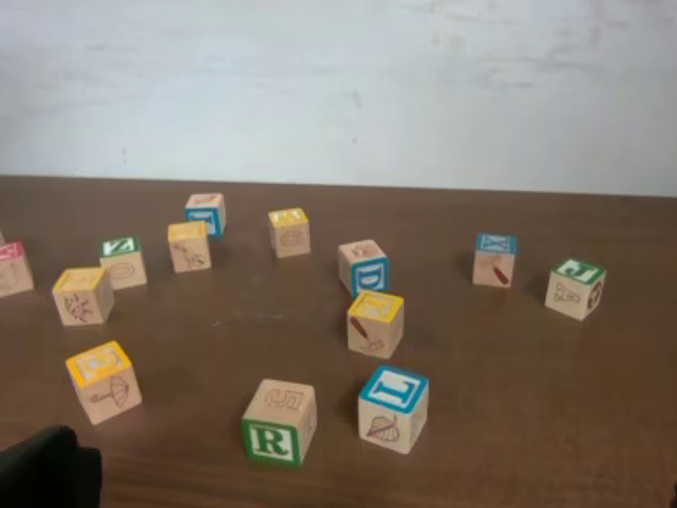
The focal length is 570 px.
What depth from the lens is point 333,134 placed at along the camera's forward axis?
0.614 m

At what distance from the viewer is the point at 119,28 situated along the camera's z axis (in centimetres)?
58.9

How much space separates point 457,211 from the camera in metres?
0.573

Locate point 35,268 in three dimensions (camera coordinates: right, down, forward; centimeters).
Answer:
(-26.1, 1.3, 49.8)

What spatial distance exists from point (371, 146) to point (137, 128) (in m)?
0.264

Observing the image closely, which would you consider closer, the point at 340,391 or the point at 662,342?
the point at 340,391

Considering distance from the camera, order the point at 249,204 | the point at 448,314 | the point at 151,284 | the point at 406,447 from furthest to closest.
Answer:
1. the point at 249,204
2. the point at 151,284
3. the point at 448,314
4. the point at 406,447

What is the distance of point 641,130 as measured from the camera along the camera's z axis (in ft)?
1.855

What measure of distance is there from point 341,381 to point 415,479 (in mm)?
86

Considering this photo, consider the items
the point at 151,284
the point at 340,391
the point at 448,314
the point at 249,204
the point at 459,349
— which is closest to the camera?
the point at 340,391

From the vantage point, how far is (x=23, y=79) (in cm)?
63.2

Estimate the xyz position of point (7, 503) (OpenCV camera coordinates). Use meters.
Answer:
(-0.042, 0.032, 0.073)

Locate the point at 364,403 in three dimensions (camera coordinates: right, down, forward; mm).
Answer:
(14, 79, 300)

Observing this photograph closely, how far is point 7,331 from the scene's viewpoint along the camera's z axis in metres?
0.421

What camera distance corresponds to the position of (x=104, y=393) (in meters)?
0.332

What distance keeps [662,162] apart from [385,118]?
0.293 meters

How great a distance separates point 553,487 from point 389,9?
44.2 cm

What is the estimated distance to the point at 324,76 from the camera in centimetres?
58.3

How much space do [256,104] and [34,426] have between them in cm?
38.7

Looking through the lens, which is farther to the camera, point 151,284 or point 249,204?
point 249,204

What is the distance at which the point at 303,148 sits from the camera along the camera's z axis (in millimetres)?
627

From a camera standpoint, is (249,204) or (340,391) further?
(249,204)

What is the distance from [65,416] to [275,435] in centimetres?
13.9
